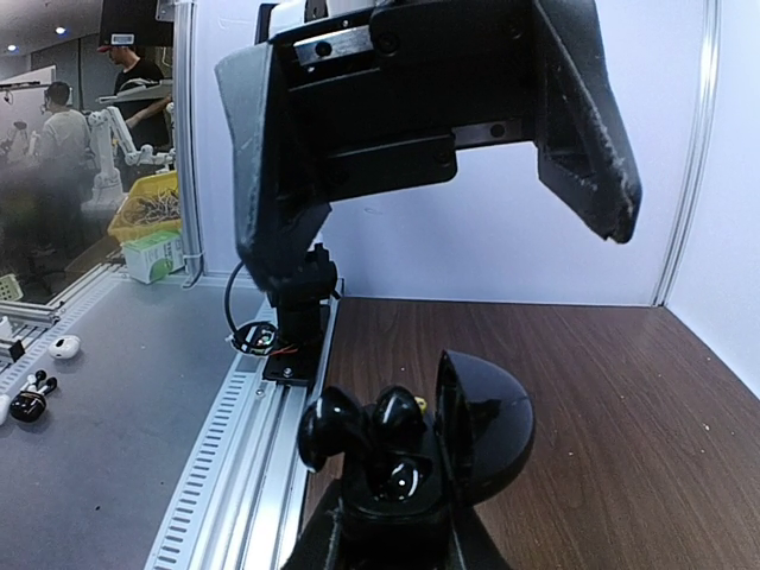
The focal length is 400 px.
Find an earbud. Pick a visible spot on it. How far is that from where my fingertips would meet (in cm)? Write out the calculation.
Where the fingertips would meet: pixel (392, 497), depth ~ 9.2 cm
Earbud: pixel (334, 428), depth ~ 7.2 cm
Ahead = object depth - fingertip depth = 7.2 - 9.2 = -2.0 cm
Right of the fingertips ~ -1.1 cm
Down from the fingertips ~ -2.7 cm
Total distance = sqrt(ahead**2 + right**2 + down**2) = sqrt((-2.0)**2 + (-1.1)**2 + (-2.7)**2) = 3.5 cm
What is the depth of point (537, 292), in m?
0.769
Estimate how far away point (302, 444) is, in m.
0.074
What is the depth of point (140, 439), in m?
0.369
